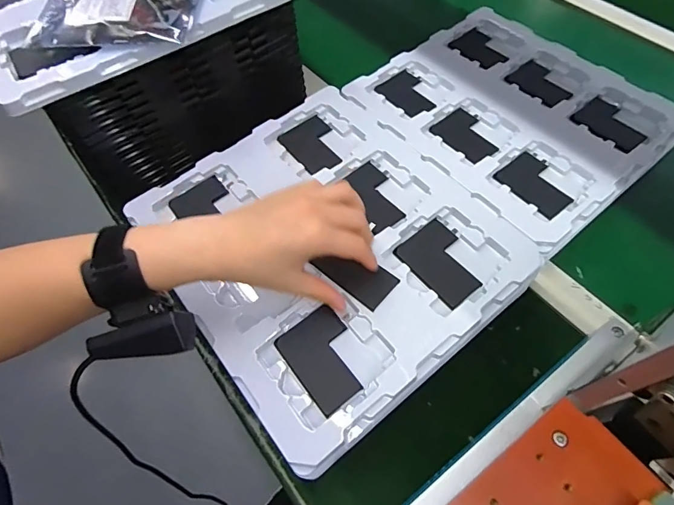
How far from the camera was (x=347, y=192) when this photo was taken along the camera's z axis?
0.339 meters

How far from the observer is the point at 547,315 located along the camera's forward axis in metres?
0.412

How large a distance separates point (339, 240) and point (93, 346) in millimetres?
196

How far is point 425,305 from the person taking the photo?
0.359m

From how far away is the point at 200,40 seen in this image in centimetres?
41.3

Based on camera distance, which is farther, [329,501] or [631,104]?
[631,104]

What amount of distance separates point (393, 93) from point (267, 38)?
170 mm

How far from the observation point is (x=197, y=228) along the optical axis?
0.299m

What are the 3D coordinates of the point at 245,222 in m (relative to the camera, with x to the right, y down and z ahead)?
(-0.066, -0.022, 0.300)

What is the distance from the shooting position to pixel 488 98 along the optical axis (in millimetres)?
520

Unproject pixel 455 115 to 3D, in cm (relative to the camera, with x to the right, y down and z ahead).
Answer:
(14.7, -17.1, 51.5)

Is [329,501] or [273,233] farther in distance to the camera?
[329,501]

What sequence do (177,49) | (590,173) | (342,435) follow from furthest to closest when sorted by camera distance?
(590,173)
(177,49)
(342,435)

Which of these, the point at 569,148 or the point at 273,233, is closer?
the point at 273,233

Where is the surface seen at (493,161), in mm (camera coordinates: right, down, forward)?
(176, -102, 465)

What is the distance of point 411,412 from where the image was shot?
14.64 inches

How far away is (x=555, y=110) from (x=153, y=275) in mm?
489

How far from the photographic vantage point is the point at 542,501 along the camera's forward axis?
243 mm

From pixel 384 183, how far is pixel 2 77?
0.370 m

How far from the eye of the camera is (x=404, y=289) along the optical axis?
368 millimetres

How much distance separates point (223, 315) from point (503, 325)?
26.9cm

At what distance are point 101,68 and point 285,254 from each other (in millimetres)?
258

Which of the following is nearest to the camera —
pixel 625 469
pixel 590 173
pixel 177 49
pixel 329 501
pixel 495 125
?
pixel 625 469
